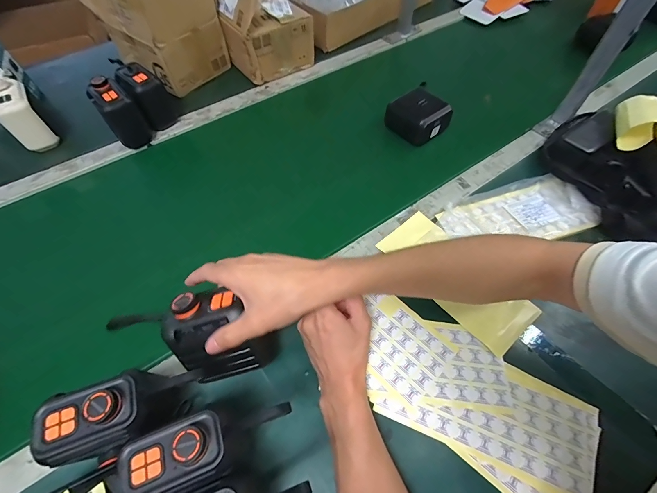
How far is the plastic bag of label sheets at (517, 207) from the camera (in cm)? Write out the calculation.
Edges: (444, 232), (590, 202)
Actual size ≈ 22.8 cm
Apparent size = sqrt((590 - 444)^2 + (232 - 202)^2) = 149 px
Focal length ≈ 310 px
Depth = focal length * actual size / apparent size = 310 * 22.8 / 149 = 47.4 cm
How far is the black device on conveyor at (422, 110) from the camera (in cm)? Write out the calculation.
Edges: (398, 97), (439, 134)
Actual size ≈ 10.3 cm
Apparent size = sqrt((439 - 398)^2 + (134 - 97)^2) = 55 px
Depth = focal length * actual size / apparent size = 310 * 10.3 / 55 = 58.1 cm
